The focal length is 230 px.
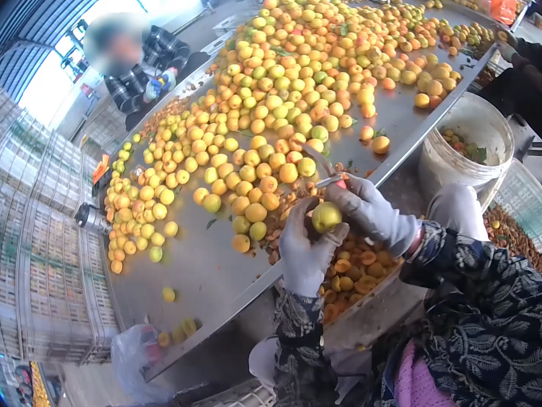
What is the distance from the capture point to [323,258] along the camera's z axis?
0.929 ft

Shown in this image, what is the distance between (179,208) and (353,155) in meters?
0.533

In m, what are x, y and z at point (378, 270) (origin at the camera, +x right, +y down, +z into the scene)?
(0.279, 0.175, 0.538)

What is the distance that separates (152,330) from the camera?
1.735 ft

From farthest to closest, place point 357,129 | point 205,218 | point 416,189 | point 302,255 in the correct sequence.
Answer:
1. point 416,189
2. point 205,218
3. point 357,129
4. point 302,255

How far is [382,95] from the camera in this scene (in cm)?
59.4

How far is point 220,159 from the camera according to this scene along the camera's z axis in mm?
633

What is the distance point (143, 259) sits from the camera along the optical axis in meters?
0.662

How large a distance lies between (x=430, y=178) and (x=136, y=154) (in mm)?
1269

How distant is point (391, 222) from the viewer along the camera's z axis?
0.268m

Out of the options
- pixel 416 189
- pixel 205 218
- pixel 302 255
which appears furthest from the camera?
pixel 416 189

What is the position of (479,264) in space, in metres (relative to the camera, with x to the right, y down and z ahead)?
(0.293, 0.087, 0.217)

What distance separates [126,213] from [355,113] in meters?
0.803

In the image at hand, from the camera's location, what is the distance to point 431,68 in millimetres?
514

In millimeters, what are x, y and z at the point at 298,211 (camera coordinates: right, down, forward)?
(37, 11, 314)

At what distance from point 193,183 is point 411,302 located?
86.6cm

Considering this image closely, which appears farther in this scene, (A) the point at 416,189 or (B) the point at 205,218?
(A) the point at 416,189

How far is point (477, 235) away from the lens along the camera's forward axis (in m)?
0.303

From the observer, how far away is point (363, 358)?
0.368 meters

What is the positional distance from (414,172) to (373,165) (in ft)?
1.640

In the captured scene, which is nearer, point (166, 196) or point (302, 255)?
point (302, 255)

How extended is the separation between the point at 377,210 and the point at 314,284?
12.6cm
